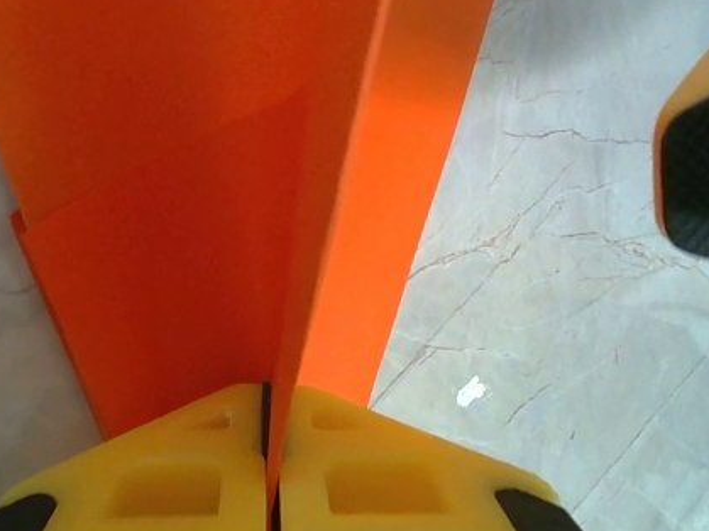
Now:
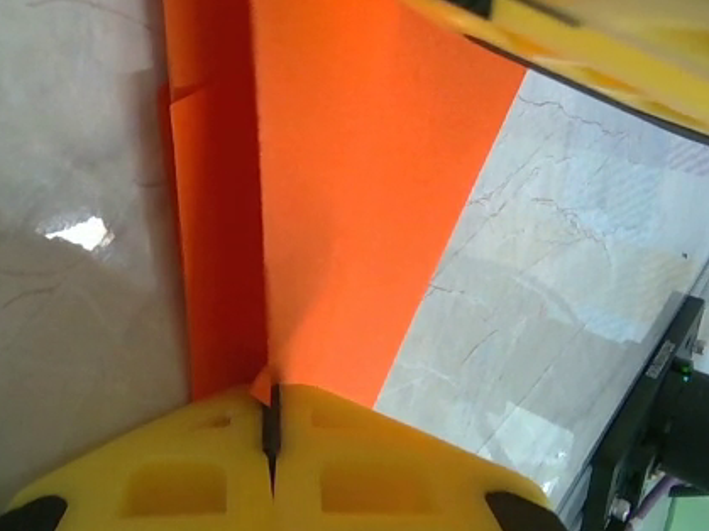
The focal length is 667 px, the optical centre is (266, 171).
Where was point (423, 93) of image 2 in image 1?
[353, 153]
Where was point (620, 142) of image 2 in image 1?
hidden
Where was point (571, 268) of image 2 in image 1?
[651, 302]
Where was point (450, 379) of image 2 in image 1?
[492, 445]
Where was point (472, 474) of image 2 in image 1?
on the gripper
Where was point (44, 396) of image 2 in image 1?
out of view
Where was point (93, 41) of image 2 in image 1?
out of view
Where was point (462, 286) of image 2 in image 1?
[479, 342]
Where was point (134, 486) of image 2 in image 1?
on the gripper
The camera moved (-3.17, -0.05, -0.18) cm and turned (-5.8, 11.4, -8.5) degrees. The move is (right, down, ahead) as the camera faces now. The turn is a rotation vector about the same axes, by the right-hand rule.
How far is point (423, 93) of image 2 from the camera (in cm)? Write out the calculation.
Match in image 1: (353, 153)
Lens distortion: small
Without the rotation = (353, 153) rotated by (5.8, -11.4, 8.5) degrees = (227, 89)
Parallax in x = 227 - 423 = -196 px
Pixels from centre = 227 - 266 = -39 px
Depth = (focal length * move right - pixels from centre * move ahead) / parallax = (667 * (-3.17) - (-39) * (-0.18)) / (-196) = (-2114.39 - 7.02) / (-196) = -2121.41 / (-196) = 10.8 cm
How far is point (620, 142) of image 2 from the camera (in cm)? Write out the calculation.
Match in image 1: hidden, so can't triangulate
Depth by eye ≈ 21.9 cm
